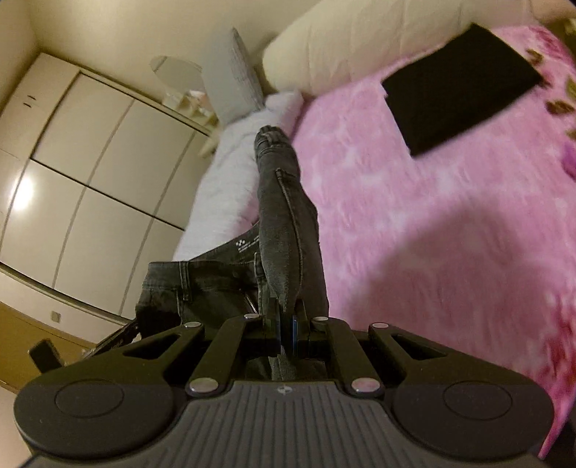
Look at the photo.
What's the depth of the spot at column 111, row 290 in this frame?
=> approximately 1.76 meters
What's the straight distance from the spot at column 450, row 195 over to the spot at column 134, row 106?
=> approximately 2.16 meters
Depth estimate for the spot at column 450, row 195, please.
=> approximately 0.40 meters
